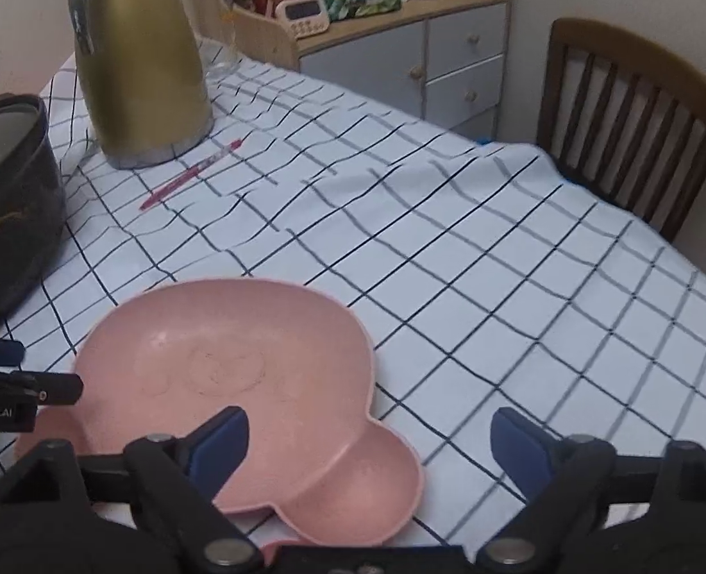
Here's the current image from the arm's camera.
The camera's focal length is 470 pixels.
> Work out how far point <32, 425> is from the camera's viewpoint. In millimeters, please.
186 millimeters.
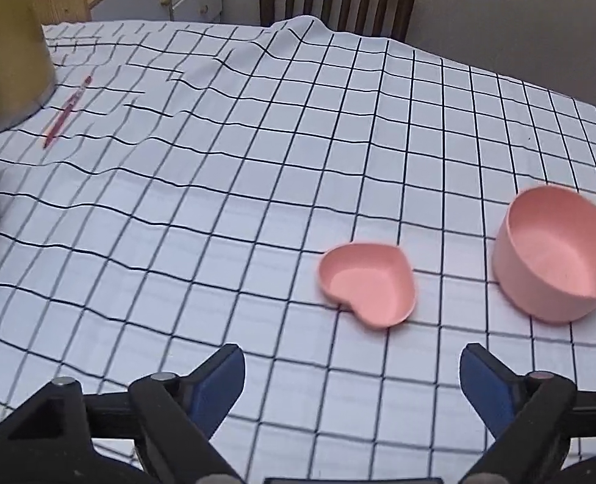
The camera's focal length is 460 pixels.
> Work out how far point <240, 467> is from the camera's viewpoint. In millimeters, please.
268 millimeters.
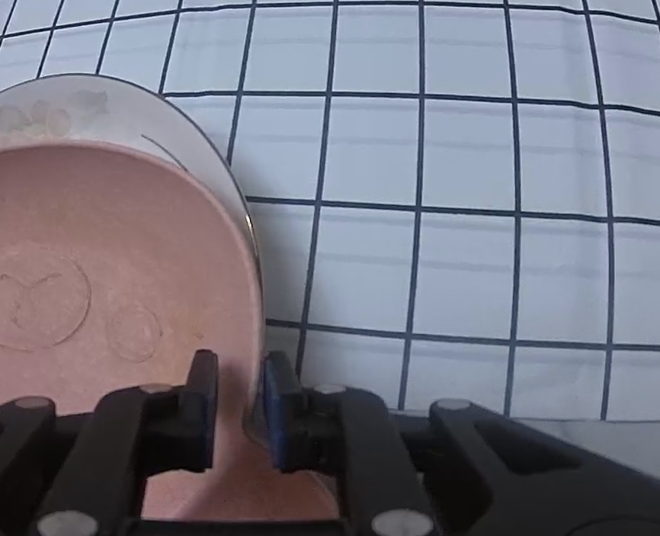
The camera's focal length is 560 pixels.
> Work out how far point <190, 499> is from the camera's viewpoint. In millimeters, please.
143 millimeters.
